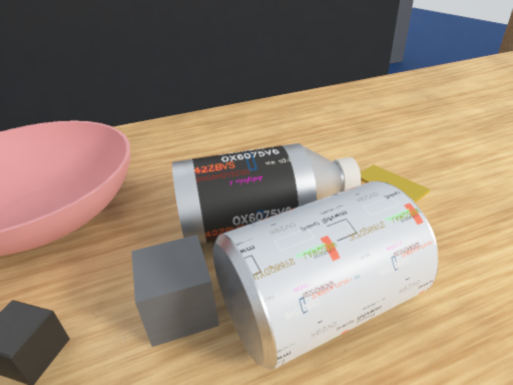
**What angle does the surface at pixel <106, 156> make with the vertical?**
41 degrees

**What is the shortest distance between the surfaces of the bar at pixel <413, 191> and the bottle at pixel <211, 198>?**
41mm

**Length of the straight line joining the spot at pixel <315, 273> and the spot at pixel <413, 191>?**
194mm

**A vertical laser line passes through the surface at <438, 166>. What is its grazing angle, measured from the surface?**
90 degrees

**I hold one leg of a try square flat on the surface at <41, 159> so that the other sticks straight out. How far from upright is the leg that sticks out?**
42 degrees

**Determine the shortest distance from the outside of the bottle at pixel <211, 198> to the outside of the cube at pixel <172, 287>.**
16mm

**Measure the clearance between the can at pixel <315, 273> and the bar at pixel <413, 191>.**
80mm

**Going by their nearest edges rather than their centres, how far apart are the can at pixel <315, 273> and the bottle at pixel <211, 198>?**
16mm

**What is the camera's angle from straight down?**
55 degrees

